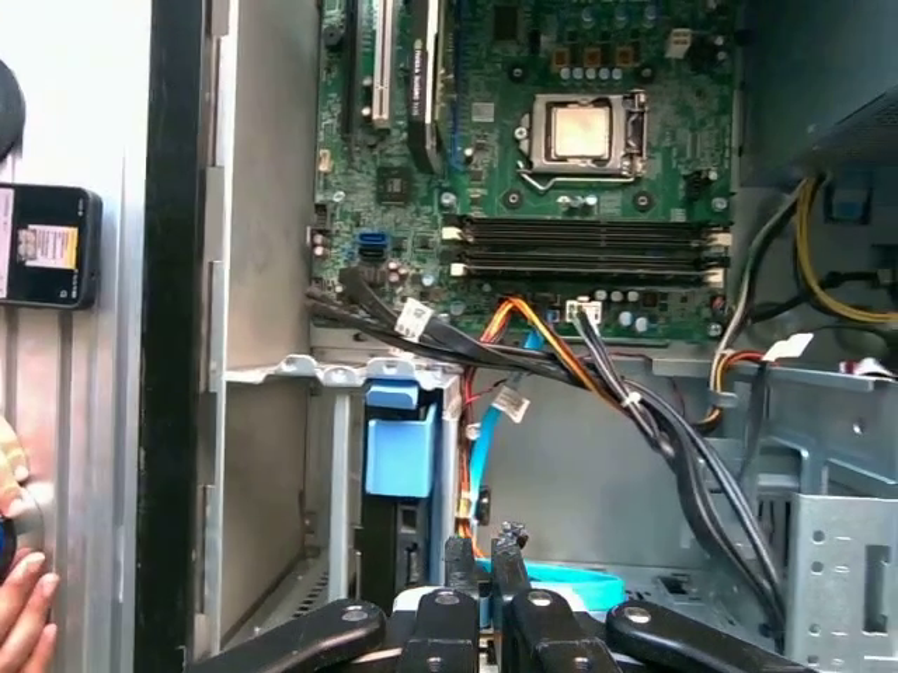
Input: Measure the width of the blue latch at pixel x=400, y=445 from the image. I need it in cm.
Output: It's about 2.3 centimeters across.
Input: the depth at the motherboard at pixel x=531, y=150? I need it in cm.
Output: 32.2 centimeters.
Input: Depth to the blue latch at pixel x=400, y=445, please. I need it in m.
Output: Approximately 0.192 meters.
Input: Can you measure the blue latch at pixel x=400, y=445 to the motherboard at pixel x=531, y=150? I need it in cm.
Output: My estimate is 20.7 centimeters.
